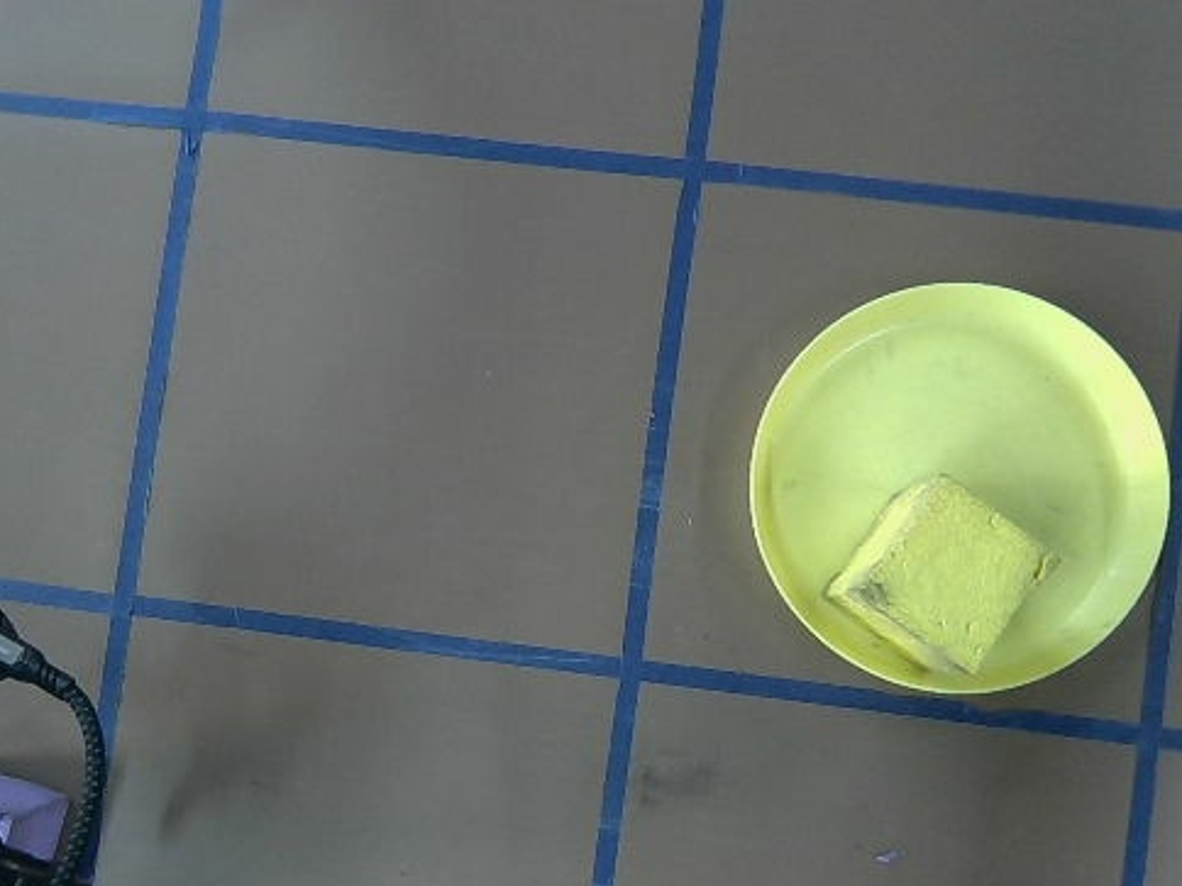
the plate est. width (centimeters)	18.2
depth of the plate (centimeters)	51.7
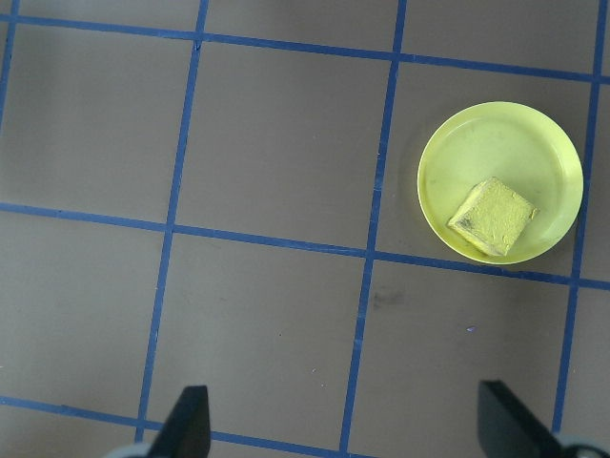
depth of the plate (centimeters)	51.1
